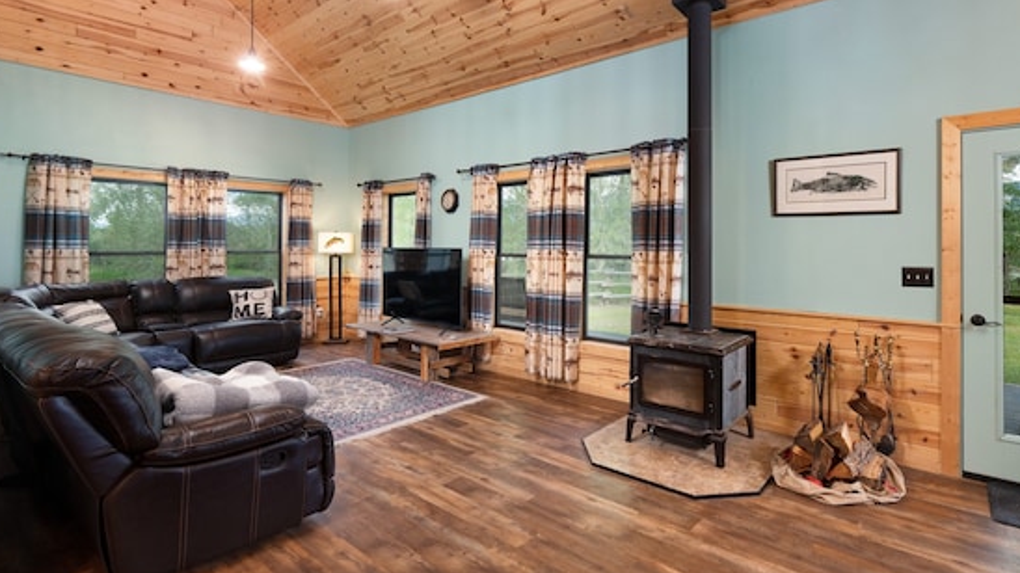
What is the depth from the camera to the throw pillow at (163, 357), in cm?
364.6
